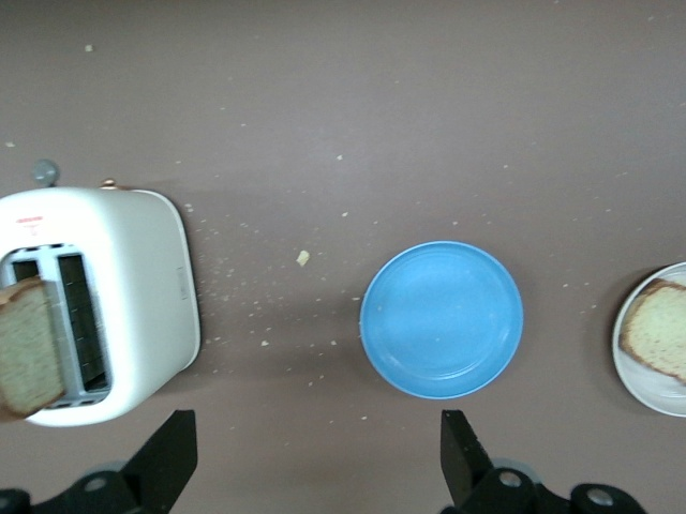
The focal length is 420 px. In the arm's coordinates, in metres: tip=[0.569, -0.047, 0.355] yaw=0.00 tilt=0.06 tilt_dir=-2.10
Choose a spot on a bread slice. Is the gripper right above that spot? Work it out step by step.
Bread slice: at (32, 384)
Where the gripper would land: (347, 271)
Offset right in the image: about -0.261 m
Offset up in the image: about -0.062 m
Image right, in the arm's axes = (cos(yaw), sin(yaw)) = (cos(0.00), sin(0.00)) = (1.000, 0.000)
Image up, in the arm's axes = (-sin(yaw), cos(yaw)) = (0.000, 1.000)
Move = offset right * image right + offset up * image up = -0.261 * (1.000, 0.000) + (-0.062) * (0.000, 1.000) = (-0.261, -0.062) m
Target = tip + move = (0.569, -0.047) + (-0.261, -0.062) = (0.308, -0.109) m
Length of the move = sqrt((-0.261)^2 + (-0.062)^2) = 0.268 m
Lined up (within 0.02 m)? 0.268 >= 0.02, so no
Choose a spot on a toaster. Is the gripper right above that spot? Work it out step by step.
Toaster: at (105, 246)
Where the gripper would land: (347, 271)
Offset right in the image: about -0.209 m
Offset up in the image: about 0.051 m
Image right, in the arm's axes = (cos(yaw), sin(yaw)) = (cos(0.00), sin(0.00)) = (1.000, 0.000)
Image up, in the arm's axes = (-sin(yaw), cos(yaw)) = (0.000, 1.000)
Move = offset right * image right + offset up * image up = -0.209 * (1.000, 0.000) + 0.051 * (0.000, 1.000) = (-0.209, 0.051) m
Target = tip + move = (0.569, -0.047) + (-0.209, 0.051) = (0.360, 0.004) m
Length of the move = sqrt((-0.209)^2 + 0.051^2) = 0.215 m
Lined up (within 0.02 m)? 0.215 >= 0.02, so no
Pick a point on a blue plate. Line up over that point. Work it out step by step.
Blue plate: at (442, 316)
Where the gripper would land: (347, 271)
Offset right in the image: about 0.120 m
Offset up in the image: about -0.059 m
Image right, in the arm's axes = (cos(yaw), sin(yaw)) = (cos(0.00), sin(0.00)) = (1.000, 0.000)
Image up, in the arm's axes = (-sin(yaw), cos(yaw)) = (0.000, 1.000)
Move = offset right * image right + offset up * image up = 0.120 * (1.000, 0.000) + (-0.059) * (0.000, 1.000) = (0.120, -0.059) m
Target = tip + move = (0.569, -0.047) + (0.120, -0.059) = (0.689, -0.106) m
Length of the move = sqrt(0.120^2 + (-0.059)^2) = 0.134 m
Lined up before the move (within 0.02 m)? 0.134 >= 0.02, so no
